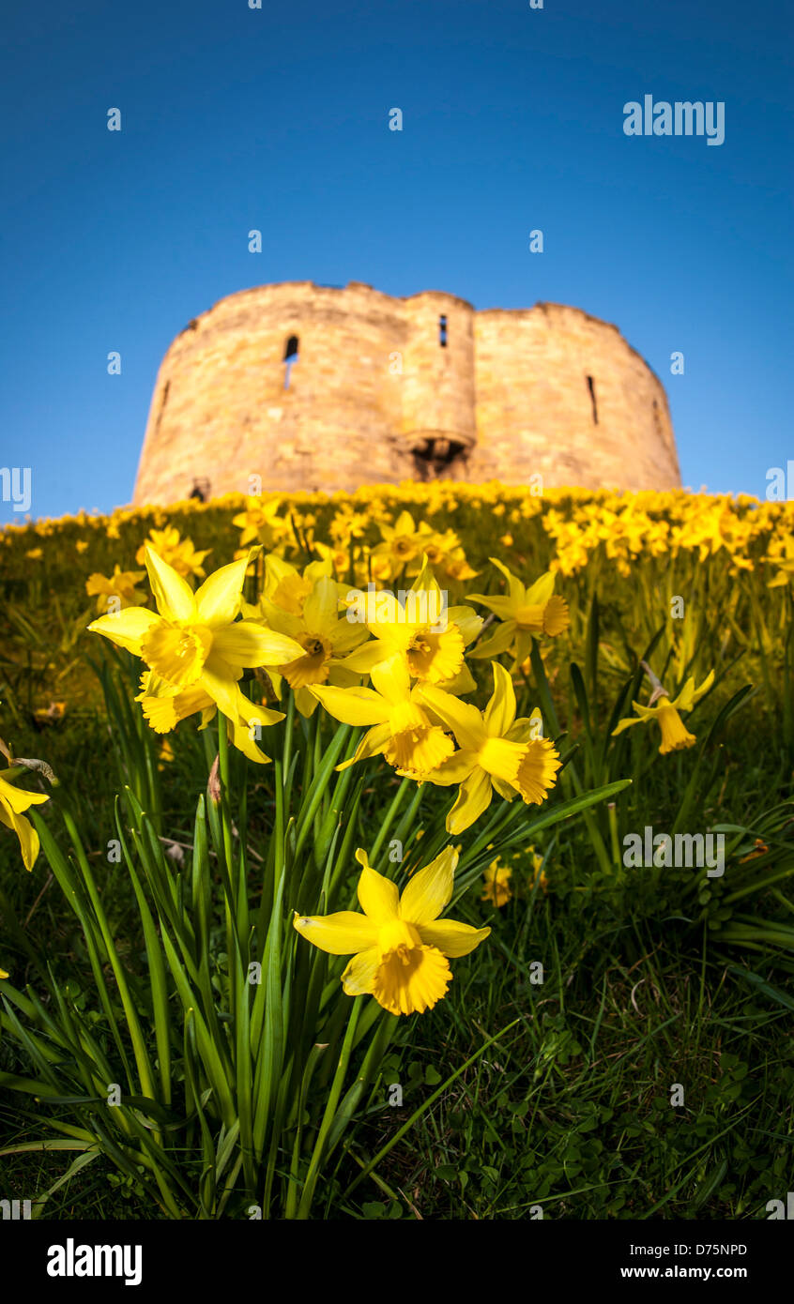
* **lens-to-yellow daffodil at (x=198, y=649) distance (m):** 0.299
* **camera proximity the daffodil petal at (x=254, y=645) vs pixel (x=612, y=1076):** daffodil petal at (x=254, y=645)
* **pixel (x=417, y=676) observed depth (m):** 0.307
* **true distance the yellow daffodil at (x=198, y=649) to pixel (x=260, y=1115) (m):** 0.192
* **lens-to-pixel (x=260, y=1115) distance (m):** 0.343
